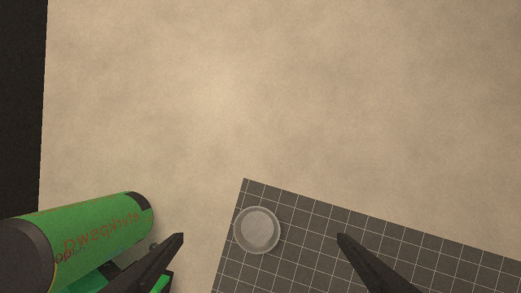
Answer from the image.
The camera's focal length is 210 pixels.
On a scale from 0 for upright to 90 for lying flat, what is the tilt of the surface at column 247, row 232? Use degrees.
89 deg
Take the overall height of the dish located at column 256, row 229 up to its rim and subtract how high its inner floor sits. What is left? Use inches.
0.3 inches
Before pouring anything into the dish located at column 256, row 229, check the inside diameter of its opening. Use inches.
2.0 inches
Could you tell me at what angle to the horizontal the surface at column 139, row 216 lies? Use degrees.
90 deg
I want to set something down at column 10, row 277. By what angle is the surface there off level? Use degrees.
0 deg
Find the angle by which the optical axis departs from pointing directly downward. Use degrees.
6 deg
